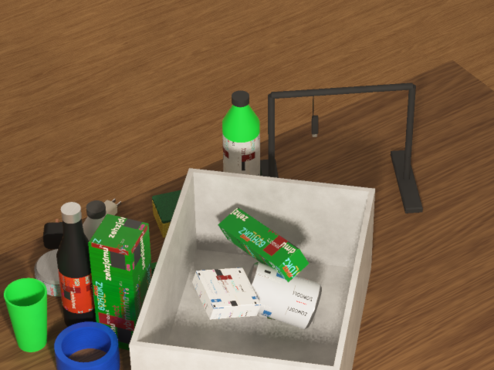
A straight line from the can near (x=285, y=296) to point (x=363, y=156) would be 0.5 m long.
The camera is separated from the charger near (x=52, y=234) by 2.7 m.
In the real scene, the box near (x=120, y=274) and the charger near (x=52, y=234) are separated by 0.3 m, point to point.
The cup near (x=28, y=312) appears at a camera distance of 2.4 m.
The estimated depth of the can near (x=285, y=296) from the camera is 2.4 m.
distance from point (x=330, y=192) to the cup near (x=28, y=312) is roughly 0.5 m
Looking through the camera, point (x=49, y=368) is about 2.5 m away.
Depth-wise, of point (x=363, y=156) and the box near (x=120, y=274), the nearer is the box near (x=120, y=274).
